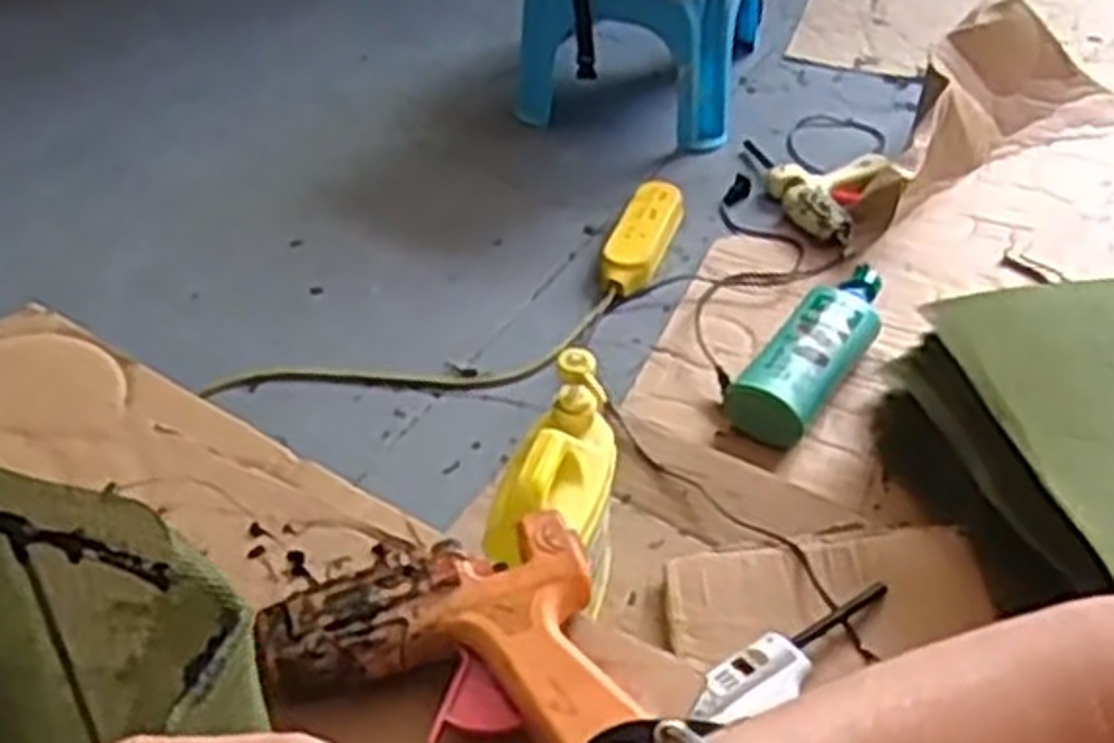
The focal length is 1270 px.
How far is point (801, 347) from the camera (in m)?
1.268
